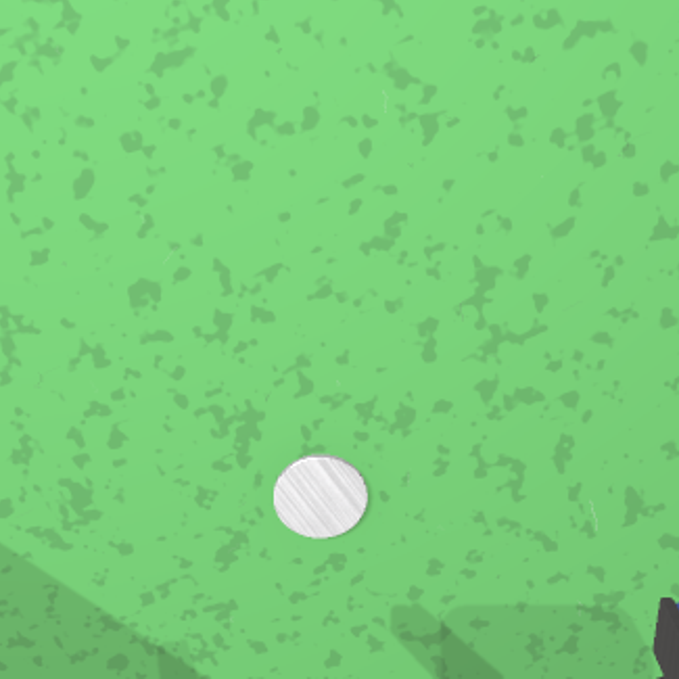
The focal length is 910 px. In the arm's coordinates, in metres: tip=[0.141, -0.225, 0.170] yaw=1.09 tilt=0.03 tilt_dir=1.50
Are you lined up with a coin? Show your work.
Coin: pixel (320, 496)
Going straight down, the gripper lands at: (289, 336)
Error right in the picture ≈ 0.007 m
Error up in the picture ≈ -0.046 m
Picture right, in the arm's axes = (cos(yaw), sin(yaw)) = (cos(1.09), sin(1.09)) = (0.462, 0.887)
Picture up, in the arm's axes = (-sin(yaw), cos(yaw)) = (-0.887, 0.462)
Move = error right * picture right + error up * picture up = 0.007 * (0.462, 0.887) + (-0.046) * (-0.887, 0.462) = (0.044, -0.015) m
New position = tip + move = (0.141, -0.225) + (0.044, -0.015) = (0.185, -0.240) m
Distance to move = sqrt(0.044^2 + (-0.015)^2) = 0.046 m
Lined up (within 0.02 m)? 0.046 >= 0.02, so no
